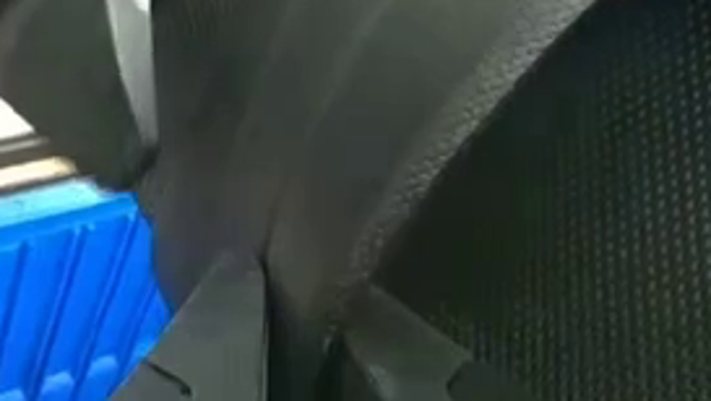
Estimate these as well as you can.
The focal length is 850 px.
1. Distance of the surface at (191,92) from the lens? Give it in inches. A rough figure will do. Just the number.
5
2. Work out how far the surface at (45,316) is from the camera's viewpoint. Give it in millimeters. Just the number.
436
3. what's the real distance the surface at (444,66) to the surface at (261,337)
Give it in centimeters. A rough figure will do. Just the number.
3
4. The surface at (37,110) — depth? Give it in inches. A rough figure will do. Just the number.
6
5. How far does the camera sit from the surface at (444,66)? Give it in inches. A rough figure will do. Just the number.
4
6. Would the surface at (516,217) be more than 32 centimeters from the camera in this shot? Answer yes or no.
No.
